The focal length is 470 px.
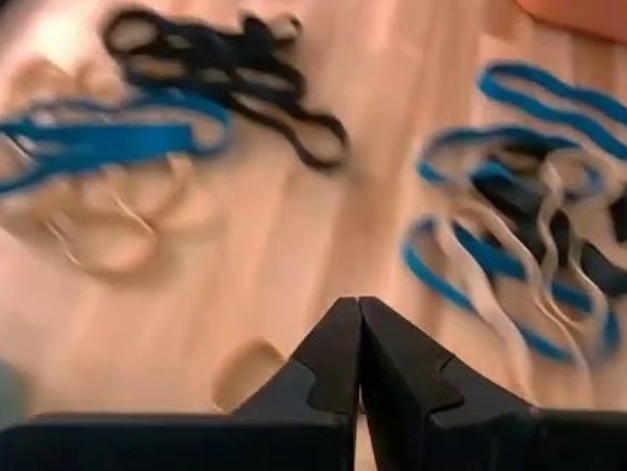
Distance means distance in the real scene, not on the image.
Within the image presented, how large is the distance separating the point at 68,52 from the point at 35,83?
4.5cm

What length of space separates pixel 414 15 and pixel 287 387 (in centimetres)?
46.1

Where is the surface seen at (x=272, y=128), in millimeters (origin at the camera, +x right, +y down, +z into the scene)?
(-32, -83, 367)

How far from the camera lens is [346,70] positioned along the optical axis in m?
0.409

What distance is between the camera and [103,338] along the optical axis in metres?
0.290

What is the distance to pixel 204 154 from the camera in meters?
0.351

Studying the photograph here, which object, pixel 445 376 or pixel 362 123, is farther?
pixel 362 123

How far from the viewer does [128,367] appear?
0.930 feet

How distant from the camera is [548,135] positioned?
37.9 cm

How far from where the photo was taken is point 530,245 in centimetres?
32.1

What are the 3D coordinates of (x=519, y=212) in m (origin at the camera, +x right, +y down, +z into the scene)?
(0.148, -0.017, 0.335)

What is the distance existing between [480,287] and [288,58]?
0.251m

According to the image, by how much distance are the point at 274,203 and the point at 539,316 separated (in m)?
0.200

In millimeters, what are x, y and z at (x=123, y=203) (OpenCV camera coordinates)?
(-130, -22, 322)

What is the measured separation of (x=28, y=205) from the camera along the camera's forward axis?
11.83 inches

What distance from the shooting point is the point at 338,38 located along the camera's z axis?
426 mm

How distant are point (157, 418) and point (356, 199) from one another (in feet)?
1.055

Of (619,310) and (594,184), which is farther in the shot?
(594,184)

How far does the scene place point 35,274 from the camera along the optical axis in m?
0.303

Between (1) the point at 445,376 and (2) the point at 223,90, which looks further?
(2) the point at 223,90

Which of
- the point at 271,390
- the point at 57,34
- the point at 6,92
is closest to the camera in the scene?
the point at 271,390

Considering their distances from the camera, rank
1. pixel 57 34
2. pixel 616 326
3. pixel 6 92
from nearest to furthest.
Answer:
pixel 616 326, pixel 6 92, pixel 57 34
